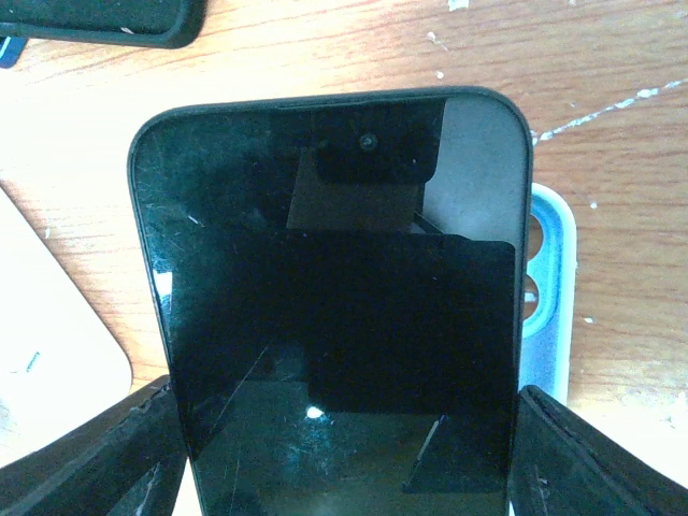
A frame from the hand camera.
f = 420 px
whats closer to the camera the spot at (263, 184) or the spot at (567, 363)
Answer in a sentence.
The closer one is the spot at (263, 184).
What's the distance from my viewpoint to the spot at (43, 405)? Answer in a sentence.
The depth is 8.7 in.
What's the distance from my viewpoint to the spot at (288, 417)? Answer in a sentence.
It's roughly 3.3 in from the lens.
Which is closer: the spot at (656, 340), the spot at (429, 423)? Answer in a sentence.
The spot at (429, 423) is nearer.
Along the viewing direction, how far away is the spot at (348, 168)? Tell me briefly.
Somewhere near 2.9 in.
